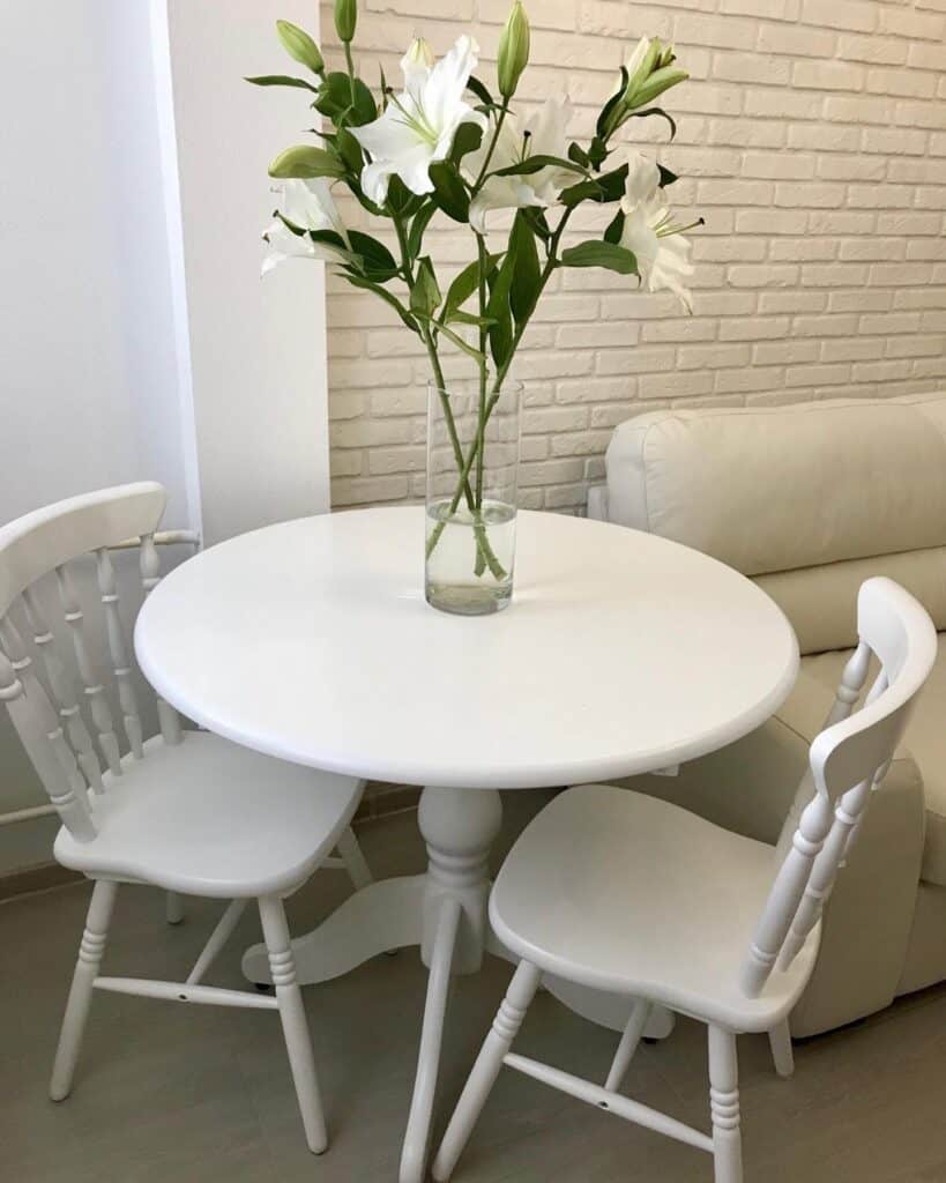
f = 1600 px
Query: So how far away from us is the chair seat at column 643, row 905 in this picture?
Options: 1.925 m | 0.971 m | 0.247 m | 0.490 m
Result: 1.925 m
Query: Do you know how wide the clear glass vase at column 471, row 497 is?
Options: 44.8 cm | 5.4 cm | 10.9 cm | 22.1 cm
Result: 10.9 cm
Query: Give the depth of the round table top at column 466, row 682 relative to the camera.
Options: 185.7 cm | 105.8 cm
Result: 185.7 cm
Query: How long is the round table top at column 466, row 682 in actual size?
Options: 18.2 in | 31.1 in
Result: 31.1 in
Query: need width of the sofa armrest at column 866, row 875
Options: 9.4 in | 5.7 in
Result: 9.4 in
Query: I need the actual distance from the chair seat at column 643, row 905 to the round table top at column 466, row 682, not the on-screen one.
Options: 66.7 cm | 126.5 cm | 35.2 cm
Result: 35.2 cm
